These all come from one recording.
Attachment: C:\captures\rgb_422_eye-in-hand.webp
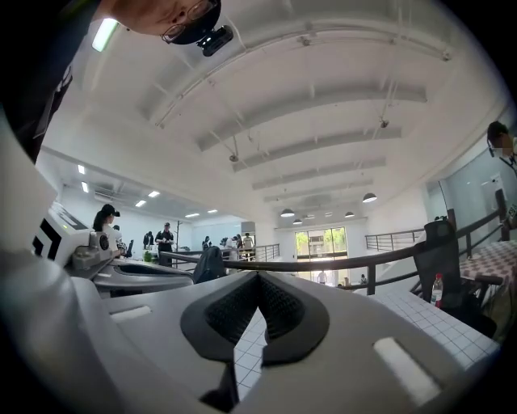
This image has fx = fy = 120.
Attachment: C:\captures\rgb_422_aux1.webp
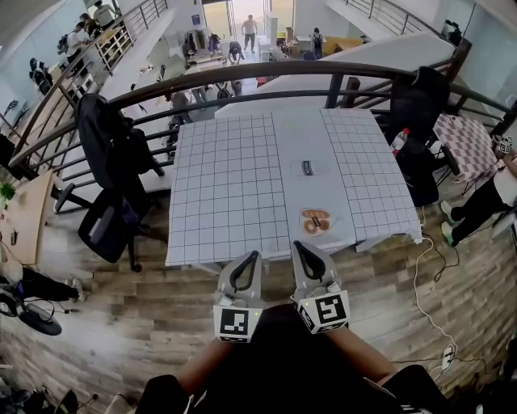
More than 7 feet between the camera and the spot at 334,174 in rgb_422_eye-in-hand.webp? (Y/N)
Y
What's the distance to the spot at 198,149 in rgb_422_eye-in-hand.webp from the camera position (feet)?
Approx. 9.1 feet
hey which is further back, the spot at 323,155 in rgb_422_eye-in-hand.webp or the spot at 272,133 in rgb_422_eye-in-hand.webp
The spot at 323,155 in rgb_422_eye-in-hand.webp
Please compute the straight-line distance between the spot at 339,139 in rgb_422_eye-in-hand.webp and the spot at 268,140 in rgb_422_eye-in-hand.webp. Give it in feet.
Approx. 6.3 feet
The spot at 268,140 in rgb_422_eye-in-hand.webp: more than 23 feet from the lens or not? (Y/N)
N
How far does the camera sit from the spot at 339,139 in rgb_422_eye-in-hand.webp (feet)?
Approx. 8.8 feet
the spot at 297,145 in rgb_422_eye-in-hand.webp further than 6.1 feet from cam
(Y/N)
Y
